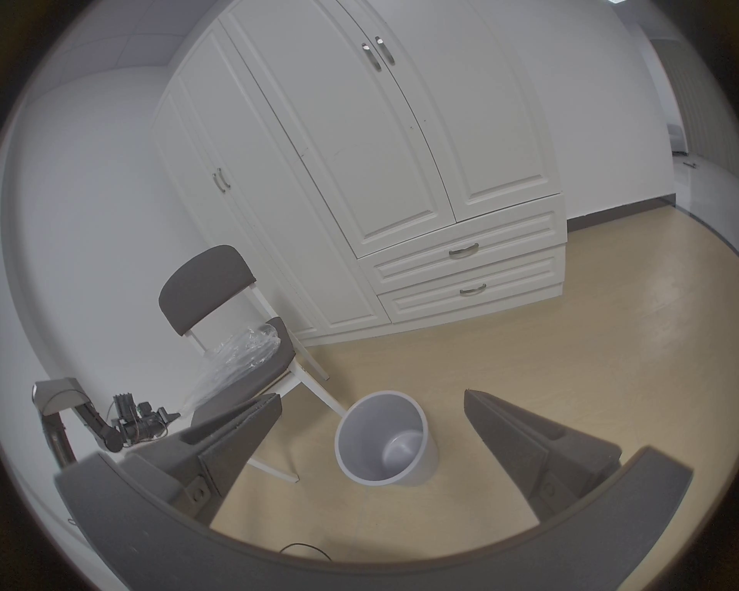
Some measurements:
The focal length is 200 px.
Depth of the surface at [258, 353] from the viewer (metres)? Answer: approx. 0.465 m
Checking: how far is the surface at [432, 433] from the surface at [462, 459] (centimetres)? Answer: approx. 12.6 cm
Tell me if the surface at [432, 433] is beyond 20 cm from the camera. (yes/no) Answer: yes
